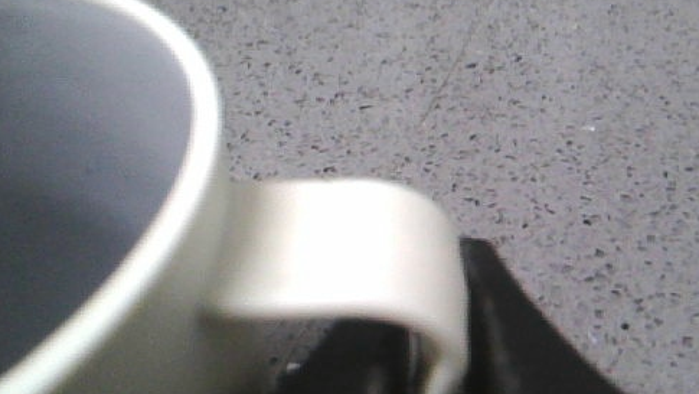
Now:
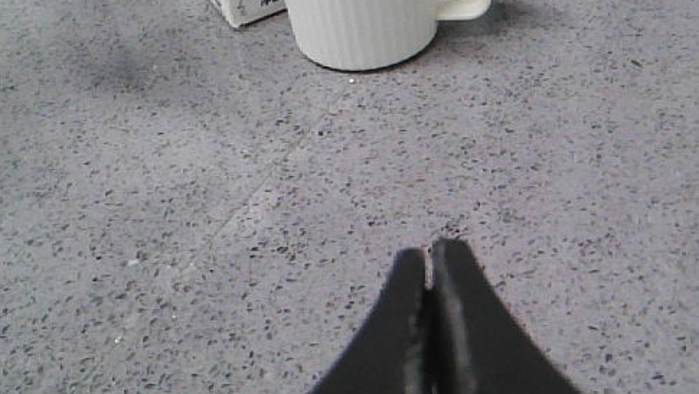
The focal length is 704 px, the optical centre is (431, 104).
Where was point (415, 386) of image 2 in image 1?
on the gripper
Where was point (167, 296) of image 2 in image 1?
out of view
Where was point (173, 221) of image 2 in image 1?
out of view
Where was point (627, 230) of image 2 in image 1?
out of view
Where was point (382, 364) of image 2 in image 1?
on the gripper
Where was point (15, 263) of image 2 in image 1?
out of view
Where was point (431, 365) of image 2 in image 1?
on the gripper
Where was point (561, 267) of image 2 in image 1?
out of view
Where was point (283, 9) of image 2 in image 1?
out of view
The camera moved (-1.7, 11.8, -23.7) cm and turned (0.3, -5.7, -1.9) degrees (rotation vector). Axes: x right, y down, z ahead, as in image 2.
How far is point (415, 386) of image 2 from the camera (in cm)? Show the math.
In image 1: it moves with the camera, so can't triangulate
Depth by eye: about 7.5 cm
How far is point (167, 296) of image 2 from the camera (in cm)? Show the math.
In image 1: out of view, so can't triangulate
Depth by eye: about 24.4 cm
